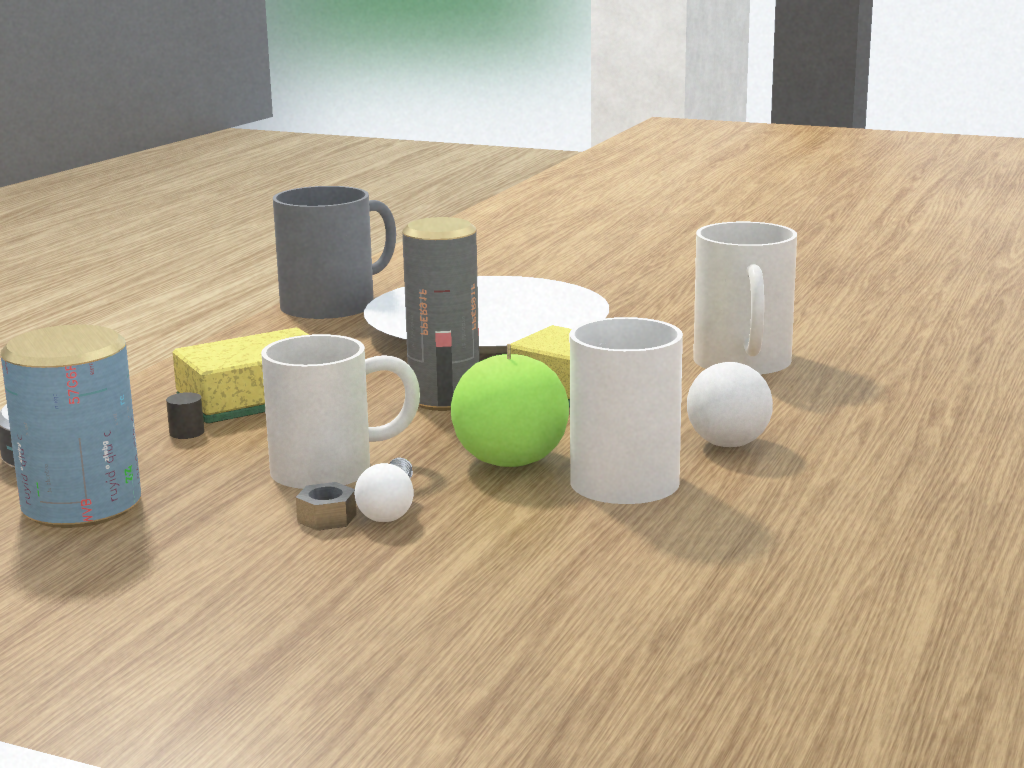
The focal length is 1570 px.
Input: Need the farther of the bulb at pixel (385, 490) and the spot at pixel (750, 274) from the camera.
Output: the spot at pixel (750, 274)
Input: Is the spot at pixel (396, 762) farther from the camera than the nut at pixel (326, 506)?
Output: nope
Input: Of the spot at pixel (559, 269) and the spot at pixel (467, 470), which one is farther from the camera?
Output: the spot at pixel (559, 269)
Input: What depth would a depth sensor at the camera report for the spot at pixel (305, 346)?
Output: roughly 104.9 centimeters
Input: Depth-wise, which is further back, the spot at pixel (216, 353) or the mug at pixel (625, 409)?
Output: the spot at pixel (216, 353)
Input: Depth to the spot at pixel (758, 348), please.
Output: roughly 117.6 centimeters
